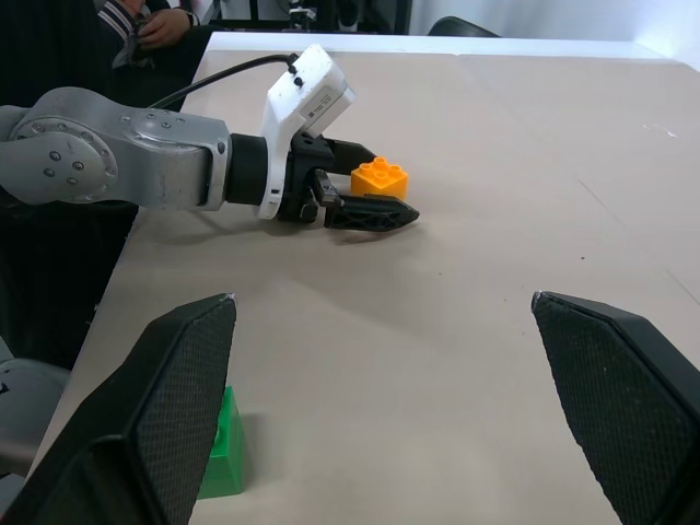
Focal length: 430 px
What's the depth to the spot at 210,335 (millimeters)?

Approximately 83 mm

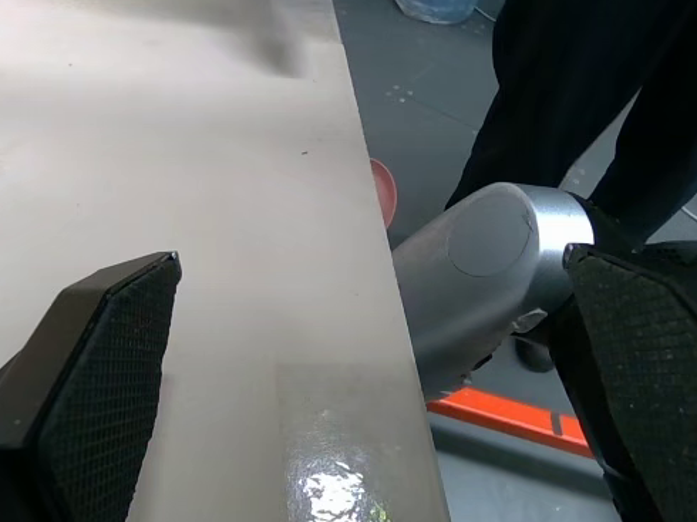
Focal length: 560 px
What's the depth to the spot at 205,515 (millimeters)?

Approximately 102 mm

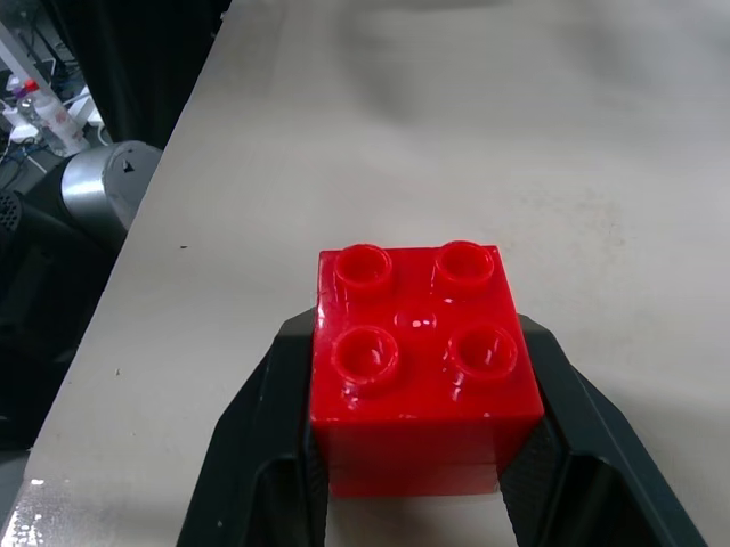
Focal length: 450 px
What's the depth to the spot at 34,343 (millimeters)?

Approximately 254 mm

